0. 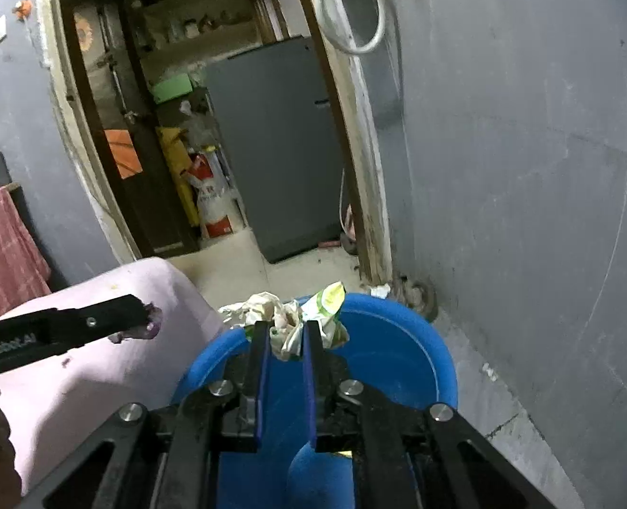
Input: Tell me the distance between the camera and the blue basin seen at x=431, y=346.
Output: 242 mm
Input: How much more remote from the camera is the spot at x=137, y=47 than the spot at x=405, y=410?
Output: 1204 mm
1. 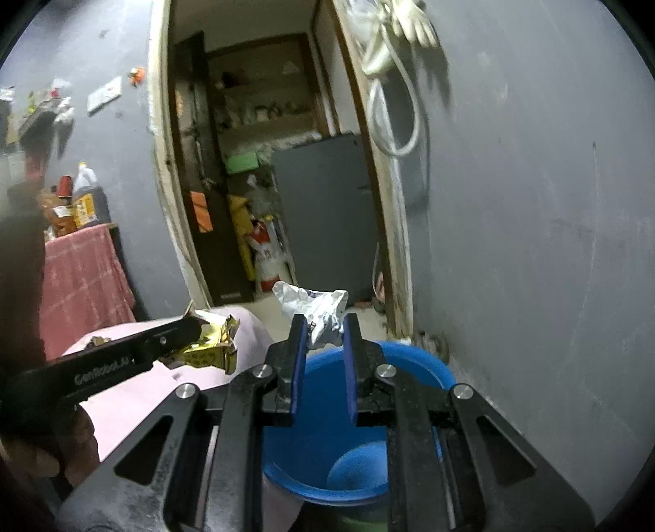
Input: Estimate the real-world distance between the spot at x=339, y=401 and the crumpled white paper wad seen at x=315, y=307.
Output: 326 mm
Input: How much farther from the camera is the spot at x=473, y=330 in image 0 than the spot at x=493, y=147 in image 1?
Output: 252 mm
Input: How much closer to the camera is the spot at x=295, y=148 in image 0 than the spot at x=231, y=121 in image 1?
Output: 672 mm
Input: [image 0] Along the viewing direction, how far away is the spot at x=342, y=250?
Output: 1238 mm
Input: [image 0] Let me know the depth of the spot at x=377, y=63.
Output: 622 mm
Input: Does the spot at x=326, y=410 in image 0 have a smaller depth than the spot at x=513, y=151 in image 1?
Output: yep
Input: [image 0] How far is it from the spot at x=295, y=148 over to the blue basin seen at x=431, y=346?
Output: 956 mm
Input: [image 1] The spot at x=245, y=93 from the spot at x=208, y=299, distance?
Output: 1771 mm
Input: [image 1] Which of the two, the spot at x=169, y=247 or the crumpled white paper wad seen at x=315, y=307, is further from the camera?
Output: the spot at x=169, y=247
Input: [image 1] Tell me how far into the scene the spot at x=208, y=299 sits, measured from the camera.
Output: 821 mm
